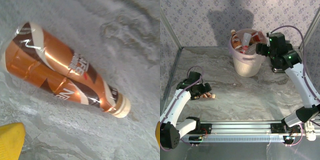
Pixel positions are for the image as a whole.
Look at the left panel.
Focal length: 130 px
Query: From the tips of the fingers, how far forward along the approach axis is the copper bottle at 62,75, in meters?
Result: 0.05 meters ahead.
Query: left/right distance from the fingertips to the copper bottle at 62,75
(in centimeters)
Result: My estimate is 3 centimeters to the left.
